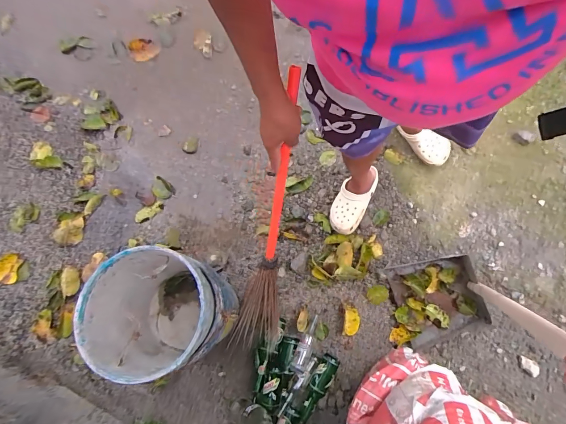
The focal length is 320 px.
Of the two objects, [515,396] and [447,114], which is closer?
[447,114]

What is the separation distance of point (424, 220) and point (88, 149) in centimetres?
151.0

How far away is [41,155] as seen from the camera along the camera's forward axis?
154.9cm

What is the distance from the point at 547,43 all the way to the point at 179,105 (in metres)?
1.56

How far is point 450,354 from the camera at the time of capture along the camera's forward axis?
1.11 meters

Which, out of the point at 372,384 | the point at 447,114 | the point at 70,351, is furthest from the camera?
the point at 70,351

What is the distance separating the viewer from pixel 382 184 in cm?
129.0

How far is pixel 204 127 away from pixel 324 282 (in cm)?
88.5

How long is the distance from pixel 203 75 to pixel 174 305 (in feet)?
3.52

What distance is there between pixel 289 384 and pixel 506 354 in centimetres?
78.4

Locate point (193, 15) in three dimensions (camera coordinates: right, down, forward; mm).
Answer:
(-441, -987, 1660)

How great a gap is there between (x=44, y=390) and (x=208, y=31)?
1643 mm

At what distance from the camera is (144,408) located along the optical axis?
47.90 inches

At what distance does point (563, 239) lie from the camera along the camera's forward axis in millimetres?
1089

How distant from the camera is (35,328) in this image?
1338 mm

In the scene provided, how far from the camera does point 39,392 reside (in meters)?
1.18

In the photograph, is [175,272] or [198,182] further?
[198,182]

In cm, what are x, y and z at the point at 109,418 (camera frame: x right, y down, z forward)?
(-59.8, 72.1, 118.0)

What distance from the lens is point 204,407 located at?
1.20 meters

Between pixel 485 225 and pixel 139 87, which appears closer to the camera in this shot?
pixel 485 225

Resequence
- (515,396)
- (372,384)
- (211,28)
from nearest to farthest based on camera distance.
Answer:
(372,384), (515,396), (211,28)

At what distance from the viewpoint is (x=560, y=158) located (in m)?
1.14

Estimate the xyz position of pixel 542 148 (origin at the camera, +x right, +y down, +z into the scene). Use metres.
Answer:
(1.003, -0.244, 1.158)
